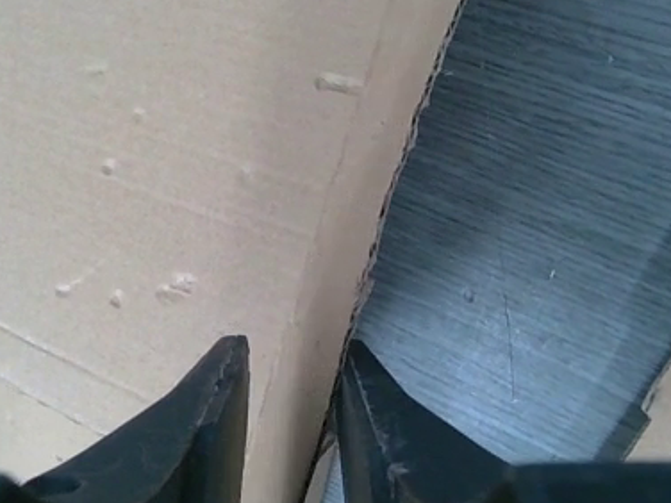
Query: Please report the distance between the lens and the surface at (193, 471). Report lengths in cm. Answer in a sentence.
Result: The camera sees the surface at (193, 471) at a depth of 8.3 centimeters.
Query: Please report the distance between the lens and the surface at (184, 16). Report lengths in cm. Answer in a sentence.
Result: The camera sees the surface at (184, 16) at a depth of 19.3 centimeters.
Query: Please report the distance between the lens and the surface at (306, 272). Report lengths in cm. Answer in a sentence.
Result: The camera sees the surface at (306, 272) at a depth of 17.9 centimeters.
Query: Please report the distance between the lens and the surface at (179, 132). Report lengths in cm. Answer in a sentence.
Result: The camera sees the surface at (179, 132) at a depth of 19.2 centimeters.
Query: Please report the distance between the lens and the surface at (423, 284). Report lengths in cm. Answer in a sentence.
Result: The camera sees the surface at (423, 284) at a depth of 20.7 centimeters.
